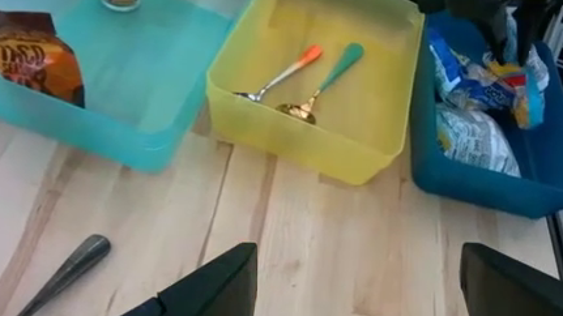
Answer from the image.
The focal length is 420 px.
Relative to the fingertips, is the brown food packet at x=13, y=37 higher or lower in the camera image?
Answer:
In the camera image, the brown food packet at x=13, y=37 appears higher than the fingertips.
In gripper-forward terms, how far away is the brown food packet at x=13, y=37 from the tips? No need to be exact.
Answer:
Still 0.21 meters.
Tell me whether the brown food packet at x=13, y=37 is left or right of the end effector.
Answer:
For the brown food packet at x=13, y=37, it's left.
